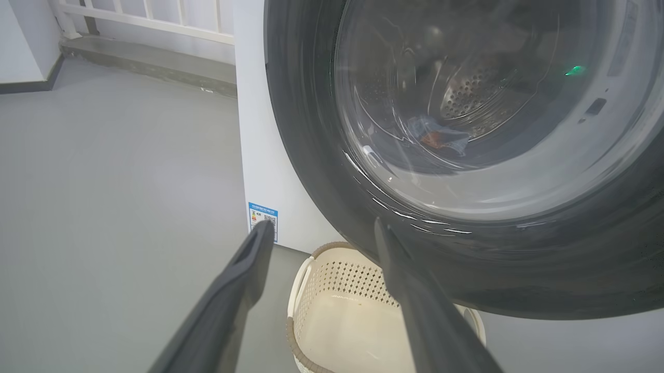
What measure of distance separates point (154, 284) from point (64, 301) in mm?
154

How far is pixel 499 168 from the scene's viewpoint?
1.265 feet

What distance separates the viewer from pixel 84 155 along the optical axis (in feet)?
2.45

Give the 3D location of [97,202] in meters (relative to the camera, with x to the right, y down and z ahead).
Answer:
(-0.597, 0.054, 0.626)

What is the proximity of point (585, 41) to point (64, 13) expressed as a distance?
1.84 metres

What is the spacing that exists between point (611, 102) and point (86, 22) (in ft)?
6.32

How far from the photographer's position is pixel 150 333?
1.424 feet

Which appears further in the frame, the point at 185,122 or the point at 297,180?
the point at 185,122

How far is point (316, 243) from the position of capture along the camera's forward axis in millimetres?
559

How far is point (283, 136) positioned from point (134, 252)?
45.6 cm

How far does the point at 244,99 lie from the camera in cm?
39.2

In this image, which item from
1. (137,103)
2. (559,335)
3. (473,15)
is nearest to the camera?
(473,15)

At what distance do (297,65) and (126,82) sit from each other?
1237mm

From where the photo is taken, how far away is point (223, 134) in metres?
0.94

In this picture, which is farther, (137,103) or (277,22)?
(137,103)

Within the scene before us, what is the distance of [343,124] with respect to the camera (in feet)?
1.22

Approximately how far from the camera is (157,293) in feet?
1.60

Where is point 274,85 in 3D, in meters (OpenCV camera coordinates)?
(-0.077, -0.129, 0.340)

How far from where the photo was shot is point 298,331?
42.1 centimetres

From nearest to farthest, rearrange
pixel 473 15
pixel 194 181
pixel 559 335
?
pixel 473 15, pixel 559 335, pixel 194 181

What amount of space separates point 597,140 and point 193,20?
140.0 cm

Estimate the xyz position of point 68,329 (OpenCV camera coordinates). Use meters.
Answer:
(-0.457, 0.258, 0.412)

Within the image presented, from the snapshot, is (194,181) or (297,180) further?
(194,181)
